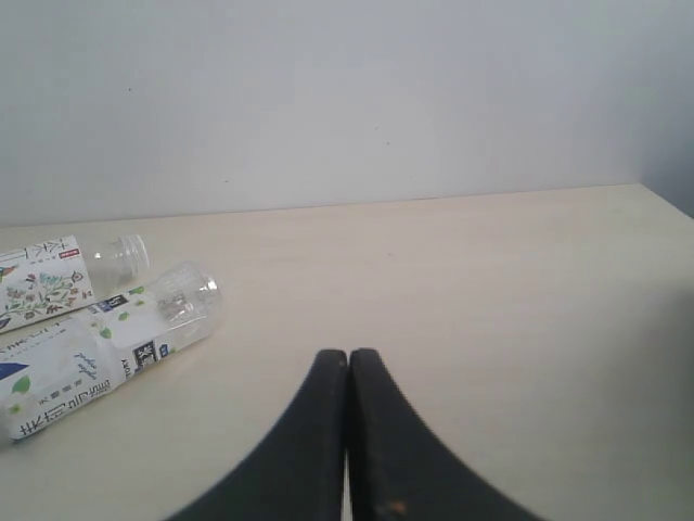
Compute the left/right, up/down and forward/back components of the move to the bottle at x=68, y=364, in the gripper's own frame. Left by 0.178 m, down by 0.126 m and forward by 0.203 m.
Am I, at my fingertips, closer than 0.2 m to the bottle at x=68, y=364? No.
